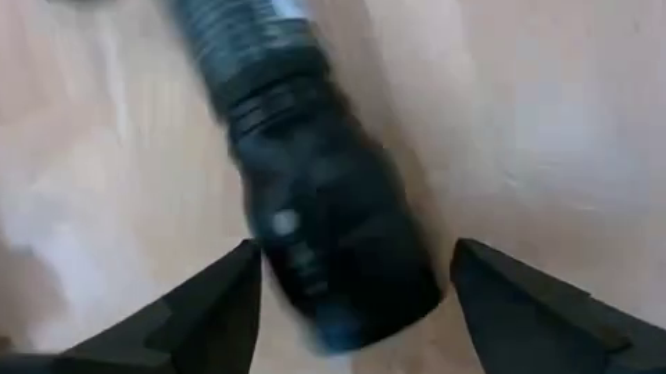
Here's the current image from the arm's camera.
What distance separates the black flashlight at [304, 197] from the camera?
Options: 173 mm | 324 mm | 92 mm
92 mm
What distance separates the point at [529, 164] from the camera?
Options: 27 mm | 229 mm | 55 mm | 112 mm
112 mm
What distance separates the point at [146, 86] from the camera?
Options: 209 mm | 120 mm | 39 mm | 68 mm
120 mm
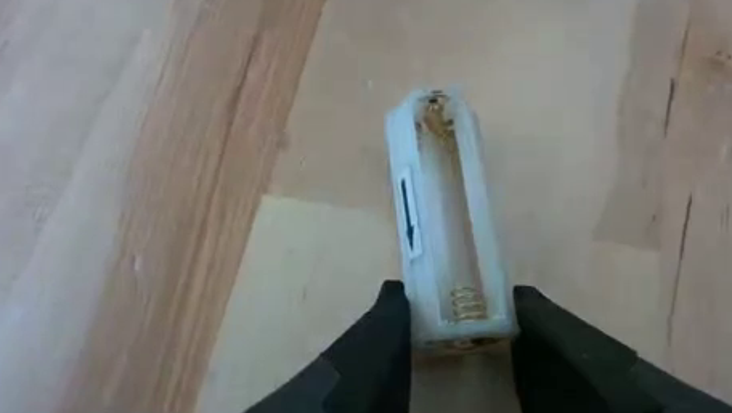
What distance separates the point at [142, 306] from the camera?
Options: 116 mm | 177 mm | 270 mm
116 mm
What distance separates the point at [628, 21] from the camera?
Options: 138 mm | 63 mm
138 mm
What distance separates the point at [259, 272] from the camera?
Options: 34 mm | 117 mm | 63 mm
117 mm
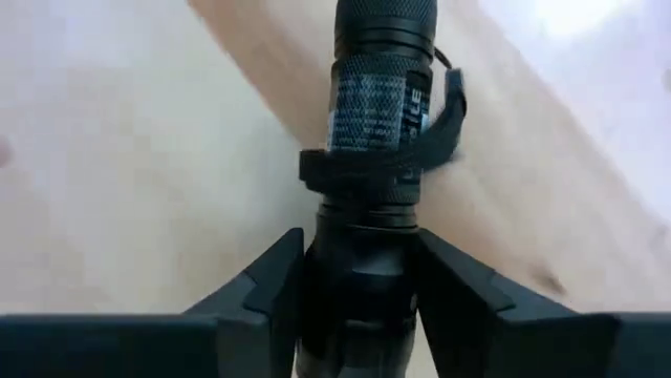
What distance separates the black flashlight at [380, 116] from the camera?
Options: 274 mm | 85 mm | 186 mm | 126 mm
85 mm
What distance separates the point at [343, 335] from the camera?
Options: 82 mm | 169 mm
82 mm
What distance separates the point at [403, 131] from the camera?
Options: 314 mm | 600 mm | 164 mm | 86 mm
86 mm
